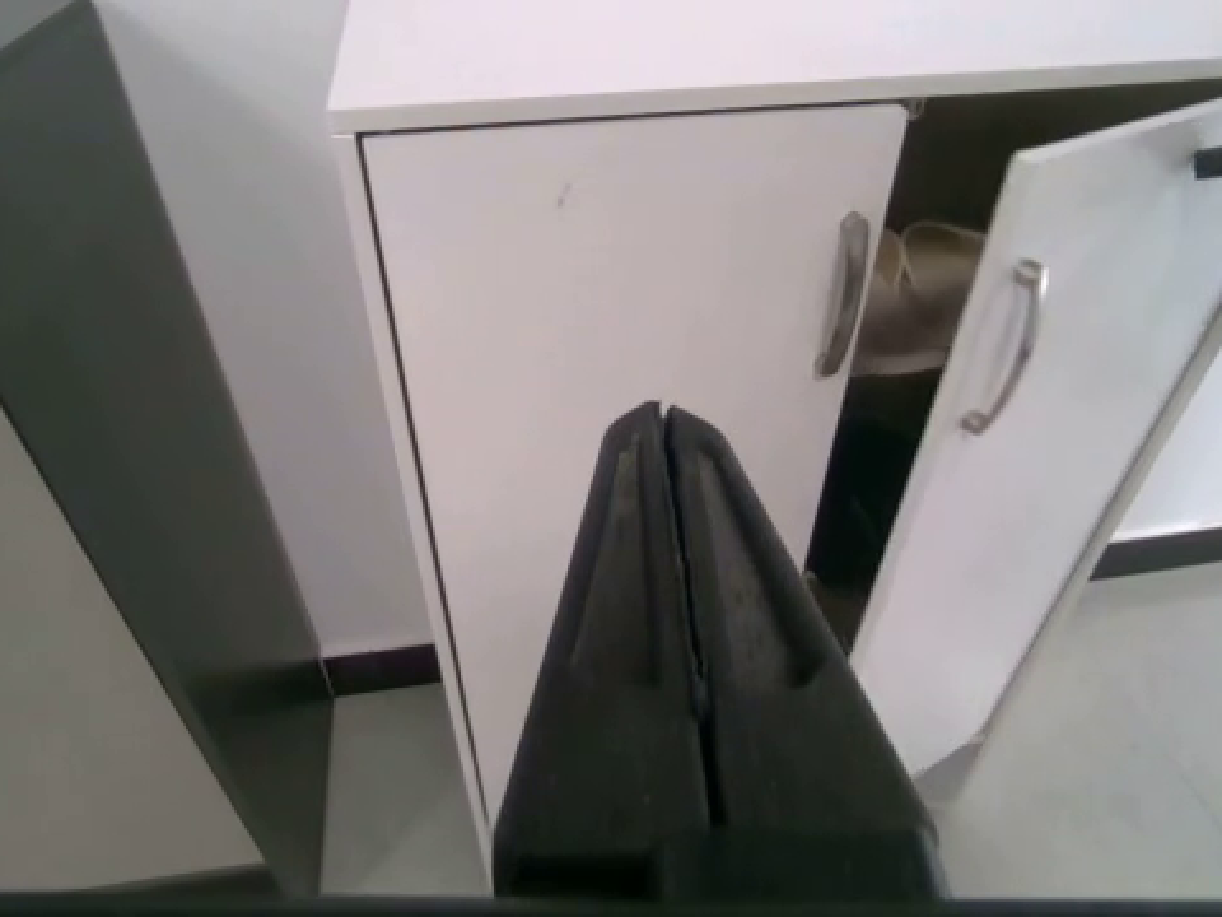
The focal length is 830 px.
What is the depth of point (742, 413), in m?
0.500
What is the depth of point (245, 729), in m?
0.702
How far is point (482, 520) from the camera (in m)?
0.525
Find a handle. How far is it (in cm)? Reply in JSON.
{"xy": [856, 227], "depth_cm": 43.0}
